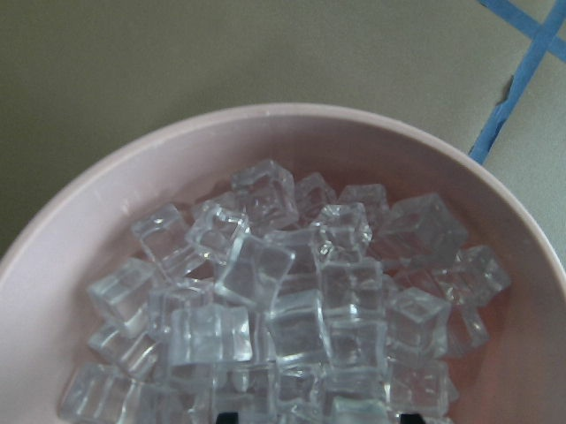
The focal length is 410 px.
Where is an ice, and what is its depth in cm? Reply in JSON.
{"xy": [160, 233], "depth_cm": 17.5}
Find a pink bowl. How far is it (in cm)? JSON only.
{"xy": [509, 382], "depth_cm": 16.8}
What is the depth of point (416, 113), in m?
0.228
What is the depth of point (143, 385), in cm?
17.4
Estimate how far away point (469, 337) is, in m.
0.174
